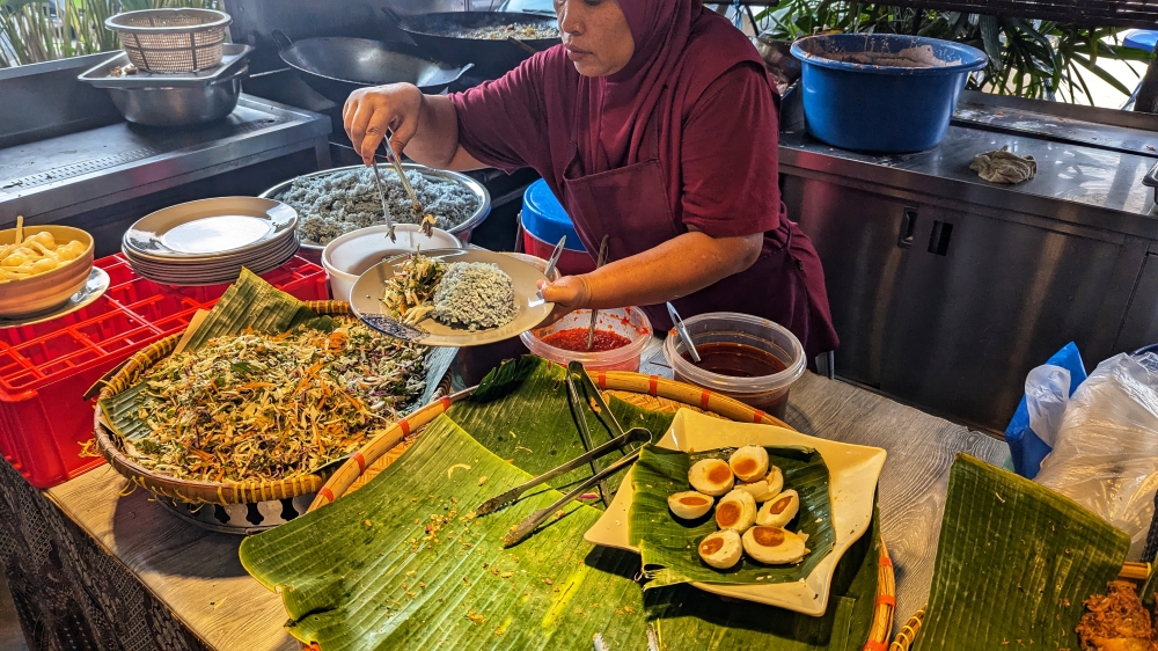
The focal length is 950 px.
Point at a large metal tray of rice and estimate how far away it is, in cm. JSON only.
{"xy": [363, 200], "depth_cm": 164.1}
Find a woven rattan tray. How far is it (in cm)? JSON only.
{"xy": [181, 484], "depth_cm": 92.6}
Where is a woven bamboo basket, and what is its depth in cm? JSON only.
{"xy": [630, 394], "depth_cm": 109.1}
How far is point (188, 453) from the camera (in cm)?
99.7
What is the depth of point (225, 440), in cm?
100.3
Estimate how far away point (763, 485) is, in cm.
90.7
